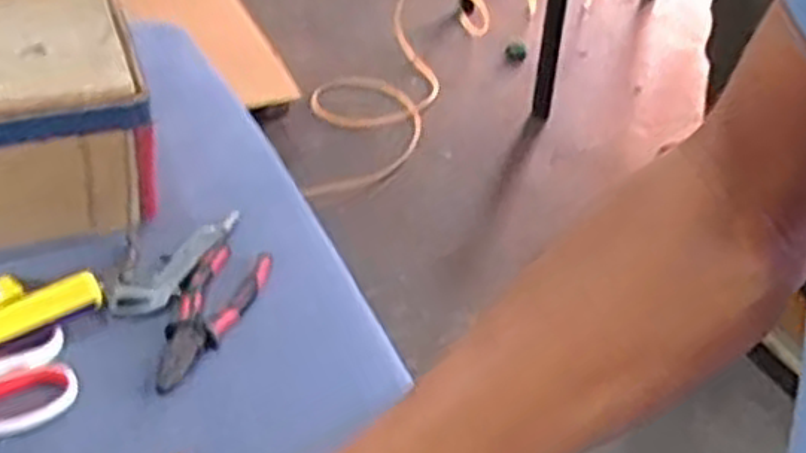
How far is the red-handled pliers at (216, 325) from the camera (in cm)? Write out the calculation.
Opposite edges: (268, 253), (155, 389)
Real span across the view ≈ 13.4 cm
Span in the image = √((268 - 155)² + (389 - 253)²) = 177 px
Focal length ≈ 960 px
Depth = focal length · real span / span in the image = 960 · 13.4 / 177 = 72.7 cm
